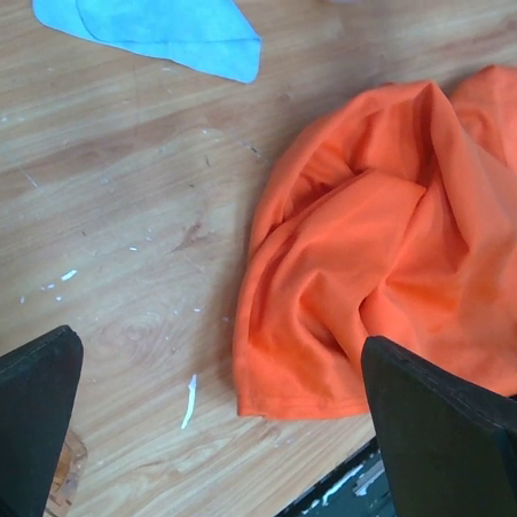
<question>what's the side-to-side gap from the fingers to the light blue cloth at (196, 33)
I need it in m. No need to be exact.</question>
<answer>That's 0.02 m left.</answer>
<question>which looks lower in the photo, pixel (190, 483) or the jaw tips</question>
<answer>In the photo, pixel (190, 483) appears lower than the jaw tips.</answer>
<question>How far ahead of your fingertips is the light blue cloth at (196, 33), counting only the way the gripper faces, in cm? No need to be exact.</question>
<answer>About 21 cm.</answer>
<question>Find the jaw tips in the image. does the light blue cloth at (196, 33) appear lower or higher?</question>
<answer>The light blue cloth at (196, 33) is higher in the image.</answer>
